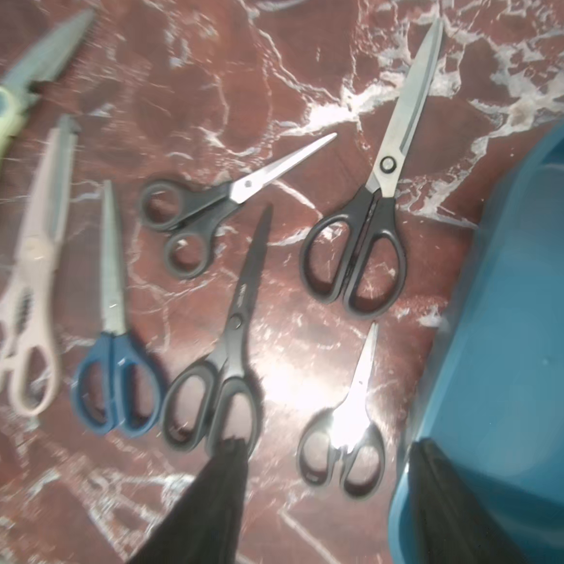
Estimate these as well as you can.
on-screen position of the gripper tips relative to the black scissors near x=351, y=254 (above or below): below
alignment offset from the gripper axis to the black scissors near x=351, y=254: 1.5 cm right, 0.0 cm up
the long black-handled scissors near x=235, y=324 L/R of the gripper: left
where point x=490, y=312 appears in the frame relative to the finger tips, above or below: above
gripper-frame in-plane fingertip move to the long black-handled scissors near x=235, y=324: 6.2 cm left, 4.2 cm down
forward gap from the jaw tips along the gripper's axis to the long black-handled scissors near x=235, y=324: 11.9 cm
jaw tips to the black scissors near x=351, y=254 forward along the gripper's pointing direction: 13.2 cm
